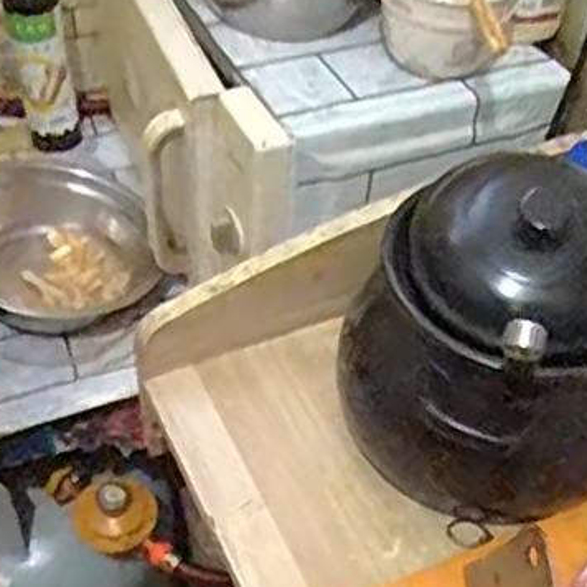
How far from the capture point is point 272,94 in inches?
30.02

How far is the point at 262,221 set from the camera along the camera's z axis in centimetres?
78.0

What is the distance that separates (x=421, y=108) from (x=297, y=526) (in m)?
0.357

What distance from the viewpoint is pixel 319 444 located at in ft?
2.132

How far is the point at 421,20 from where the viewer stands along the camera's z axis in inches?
29.31

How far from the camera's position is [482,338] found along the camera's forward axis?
541mm

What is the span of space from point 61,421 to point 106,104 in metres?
0.462

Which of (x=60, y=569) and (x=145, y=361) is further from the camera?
(x=60, y=569)

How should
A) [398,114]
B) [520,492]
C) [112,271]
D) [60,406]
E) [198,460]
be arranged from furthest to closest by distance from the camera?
[112,271] → [60,406] → [398,114] → [198,460] → [520,492]

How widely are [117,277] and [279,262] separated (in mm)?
331

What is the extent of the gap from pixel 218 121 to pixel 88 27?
15.91 inches

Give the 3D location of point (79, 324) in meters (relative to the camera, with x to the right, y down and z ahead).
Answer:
(-0.196, 0.028, 0.886)

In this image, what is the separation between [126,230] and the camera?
3.216ft

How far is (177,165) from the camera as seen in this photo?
2.728 ft

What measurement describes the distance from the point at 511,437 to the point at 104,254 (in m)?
0.522

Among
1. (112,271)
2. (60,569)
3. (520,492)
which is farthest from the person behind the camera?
(60,569)

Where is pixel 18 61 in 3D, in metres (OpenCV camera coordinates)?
(-0.308, -0.260, 1.094)

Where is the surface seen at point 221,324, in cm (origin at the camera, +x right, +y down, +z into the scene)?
(-5.0, 2.2, 67.1)

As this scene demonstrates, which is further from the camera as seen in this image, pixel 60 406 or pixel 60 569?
pixel 60 569

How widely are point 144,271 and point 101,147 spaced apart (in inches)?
10.53

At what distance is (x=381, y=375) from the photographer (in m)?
0.594

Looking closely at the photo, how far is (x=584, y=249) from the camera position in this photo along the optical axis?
1.786 feet

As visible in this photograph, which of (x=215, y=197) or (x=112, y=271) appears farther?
(x=112, y=271)
